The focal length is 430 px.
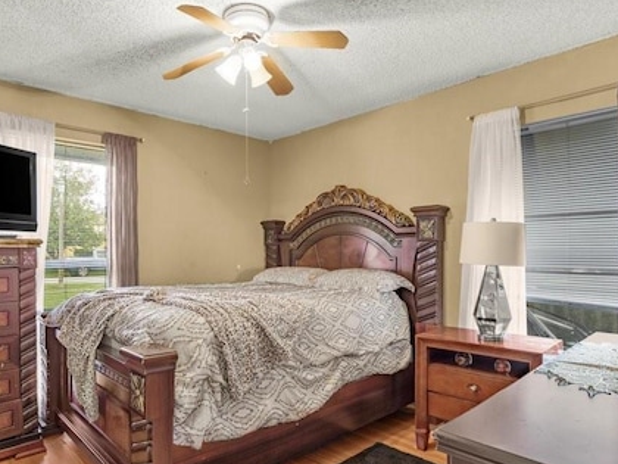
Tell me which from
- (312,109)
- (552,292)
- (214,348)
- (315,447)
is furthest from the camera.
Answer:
(312,109)

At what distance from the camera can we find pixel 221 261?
452cm

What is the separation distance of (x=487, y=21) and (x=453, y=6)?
292 millimetres

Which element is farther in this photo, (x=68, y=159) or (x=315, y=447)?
(x=68, y=159)

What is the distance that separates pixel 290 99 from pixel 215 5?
4.89 feet

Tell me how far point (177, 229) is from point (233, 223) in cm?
69

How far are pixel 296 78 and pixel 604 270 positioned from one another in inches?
95.4

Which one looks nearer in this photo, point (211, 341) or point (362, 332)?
point (211, 341)

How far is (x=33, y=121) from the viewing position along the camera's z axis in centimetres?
318

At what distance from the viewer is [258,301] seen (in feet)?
8.27

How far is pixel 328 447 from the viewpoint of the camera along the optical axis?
9.07 feet

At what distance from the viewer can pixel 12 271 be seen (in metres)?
2.54

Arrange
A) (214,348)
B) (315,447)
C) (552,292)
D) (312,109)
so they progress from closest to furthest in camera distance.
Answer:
(214,348)
(315,447)
(552,292)
(312,109)

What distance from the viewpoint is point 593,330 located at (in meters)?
2.92

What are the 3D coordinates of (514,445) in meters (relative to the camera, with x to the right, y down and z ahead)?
(0.37, 0.39, 0.81)

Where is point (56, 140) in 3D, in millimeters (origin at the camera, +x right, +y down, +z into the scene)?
(-2079, -750, 3388)

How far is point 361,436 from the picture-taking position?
2.95 m

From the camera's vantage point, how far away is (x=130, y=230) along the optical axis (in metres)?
3.70

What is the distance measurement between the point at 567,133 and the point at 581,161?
0.22m

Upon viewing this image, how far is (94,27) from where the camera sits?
2.42 meters

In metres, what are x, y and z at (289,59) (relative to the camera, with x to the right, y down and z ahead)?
(-0.15, -1.16, 2.97)

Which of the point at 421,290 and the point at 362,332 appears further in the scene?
the point at 421,290

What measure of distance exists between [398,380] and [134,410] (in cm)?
212
